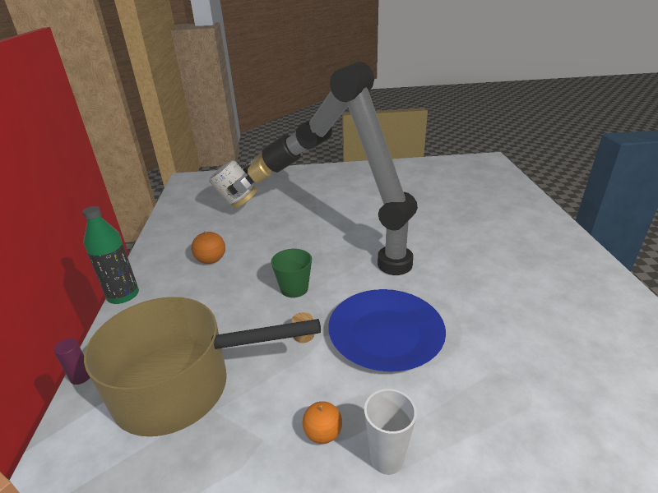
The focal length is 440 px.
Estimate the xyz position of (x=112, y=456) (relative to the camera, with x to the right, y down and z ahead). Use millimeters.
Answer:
(-322, 312, 658)

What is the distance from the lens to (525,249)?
3.497 feet

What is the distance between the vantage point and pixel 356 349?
806 millimetres

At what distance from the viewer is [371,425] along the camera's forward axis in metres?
0.561

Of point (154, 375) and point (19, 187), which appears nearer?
point (154, 375)

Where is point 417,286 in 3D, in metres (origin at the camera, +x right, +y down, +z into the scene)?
(0.193, 0.087, 0.964)

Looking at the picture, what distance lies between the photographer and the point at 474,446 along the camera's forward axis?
65.0cm

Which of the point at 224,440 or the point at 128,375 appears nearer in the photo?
the point at 224,440

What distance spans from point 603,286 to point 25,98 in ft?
4.750

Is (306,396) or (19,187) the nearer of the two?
(306,396)

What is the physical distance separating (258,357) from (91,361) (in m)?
0.270

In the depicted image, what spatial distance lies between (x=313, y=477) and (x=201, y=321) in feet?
1.077

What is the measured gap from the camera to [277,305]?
92.9 centimetres

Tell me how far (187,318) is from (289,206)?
565mm

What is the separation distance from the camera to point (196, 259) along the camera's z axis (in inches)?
40.91

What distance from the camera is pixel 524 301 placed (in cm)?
91.1

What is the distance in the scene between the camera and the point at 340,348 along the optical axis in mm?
794
